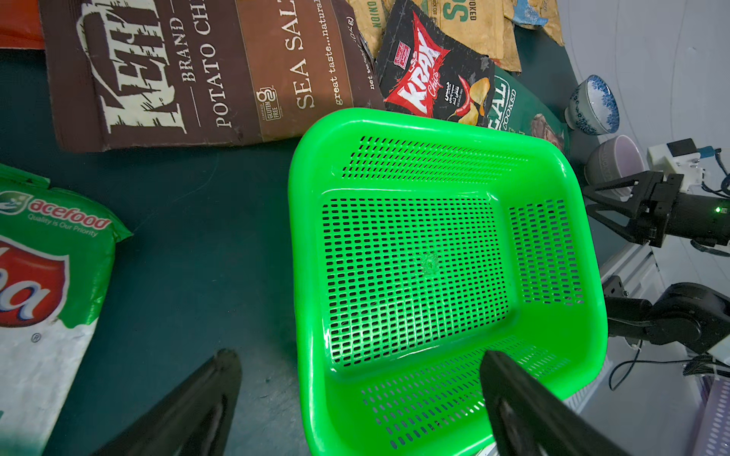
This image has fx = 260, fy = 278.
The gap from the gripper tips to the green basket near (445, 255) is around two hundred sixty-five millimetres.
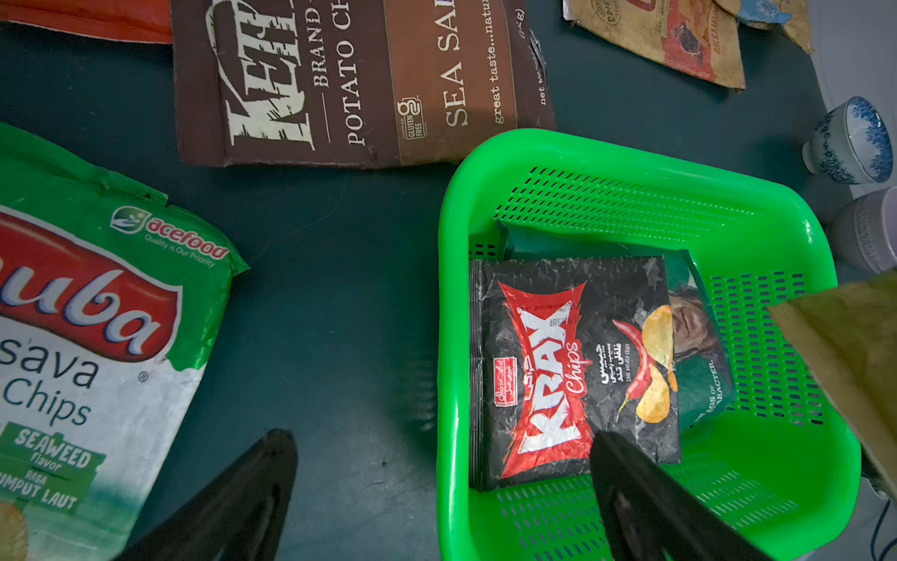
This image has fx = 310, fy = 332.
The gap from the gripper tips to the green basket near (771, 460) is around three hundred sixty-eight millimetres.
